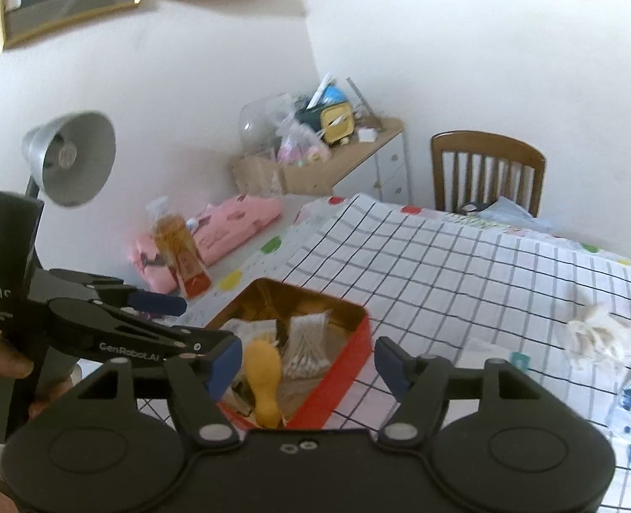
By how much does the camera's distance to point column 404, row 169 exceed its distance to point column 174, row 73?
=> Approximately 51.1 centimeters.
By how much does the camera's distance to point column 103, row 244 exceed its distance to point column 398, row 240?
=> Approximately 9.5 centimeters.
By how much does the camera's distance to point column 229, row 256 exceed its distance to point column 185, row 270?
=> Approximately 11.8 centimeters.
How far is point column 383, row 185 from where the picture was taken?
=> Depth: 106.3 centimeters.
Any idea how far point column 103, row 244 is from point column 229, row 256?
=> That's roughly 35.4 centimeters.
Could you tell me how far apart point column 404, row 169 and point column 398, row 240 really are?
=> I'd say 76.3 centimeters.
